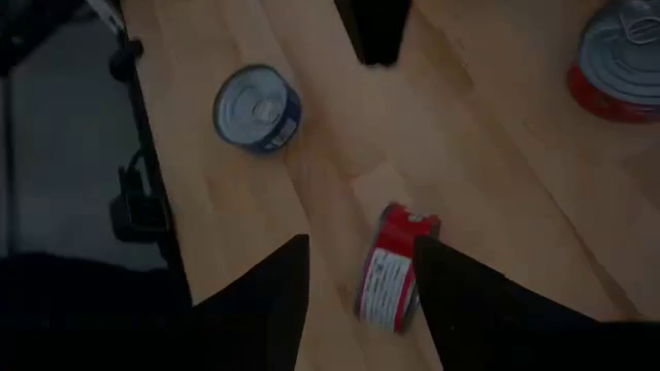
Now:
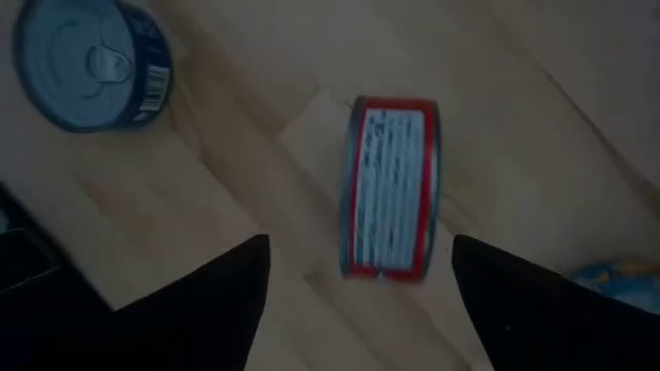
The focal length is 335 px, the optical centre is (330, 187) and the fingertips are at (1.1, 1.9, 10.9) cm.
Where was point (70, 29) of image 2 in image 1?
[251, 89]
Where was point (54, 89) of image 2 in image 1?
[228, 118]
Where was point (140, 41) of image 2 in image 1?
[289, 104]
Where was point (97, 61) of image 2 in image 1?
[260, 108]
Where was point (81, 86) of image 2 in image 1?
[244, 119]
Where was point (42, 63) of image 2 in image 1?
[228, 103]
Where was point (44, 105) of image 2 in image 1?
[218, 125]
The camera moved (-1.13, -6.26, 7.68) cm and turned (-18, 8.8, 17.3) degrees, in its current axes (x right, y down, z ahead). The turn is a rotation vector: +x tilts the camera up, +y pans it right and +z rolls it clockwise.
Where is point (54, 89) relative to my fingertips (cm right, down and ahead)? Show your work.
Match in image 1: (228, 118)
Lens distortion: small
Corrected for the turn = (228, 118) rotated by (18, -8.8, -17.3) degrees = (116, 39)
Disparity in x = 116 - 54 = 62 px
Pixels from centre = 116 - 330 = -214 px
Depth = (focal length * move right - pixels from centre * move ahead) / disparity = (335 * (-1.13) - (-214) * 7.68) / 62 = (-378.55 - (-1643.52)) / 62 = 1264.97 / 62 = 20.4 cm
Right of the camera: about -17.1 cm
Down from the camera: about -6.1 cm
Offset = (right, down, depth) - fingertips = (-17.1, -6.1, 20.4) - (1.1, 1.9, 10.9) = (-18.2, -8.0, 9.5) cm
Would closing now pinch that exact spot? no
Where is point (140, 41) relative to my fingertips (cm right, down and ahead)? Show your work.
Match in image 1: (289, 104)
Lens distortion: small
Corrected for the turn = (289, 104) rotated by (18, -8.8, -17.3) degrees = (181, 2)
Disparity in x = 181 - 140 = 41 px
Pixels from centre = 181 - 330 = -149 px
Depth = (focal length * move right - pixels from centre * move ahead) / disparity = (335 * (-1.13) - (-149) * 7.68) / 41 = (-378.55 - (-1144.32)) / 41 = 765.77 / 41 = 18.7 cm
Right of the camera: about -10.8 cm
Down from the camera: about -8.2 cm
Offset = (right, down, depth) - fingertips = (-10.8, -8.2, 18.7) - (1.1, 1.9, 10.9) = (-11.9, -10.1, 7.8) cm
Would closing now pinch that exact spot? no
